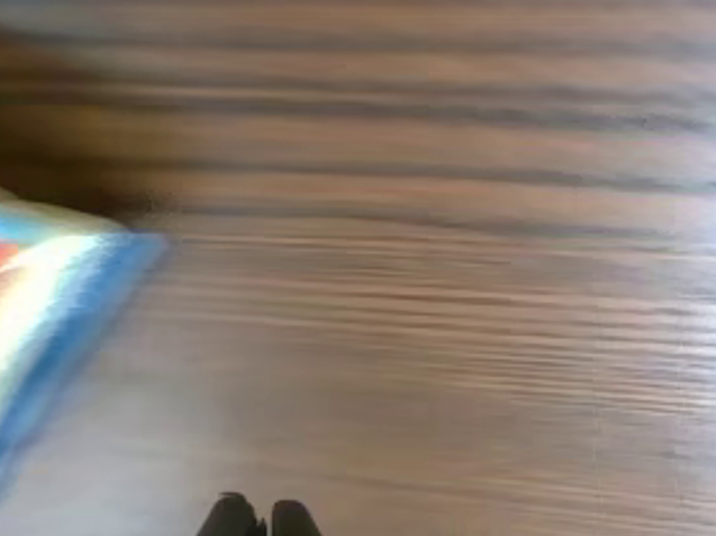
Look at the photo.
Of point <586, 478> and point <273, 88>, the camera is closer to point <273, 88>.
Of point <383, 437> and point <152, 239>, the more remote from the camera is point <383, 437>.
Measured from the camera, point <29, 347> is 0.14 m away.
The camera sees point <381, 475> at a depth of 0.18 m.
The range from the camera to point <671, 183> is 0.12 m.
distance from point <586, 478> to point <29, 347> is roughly 0.11 m
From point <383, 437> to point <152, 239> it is 0.06 m.
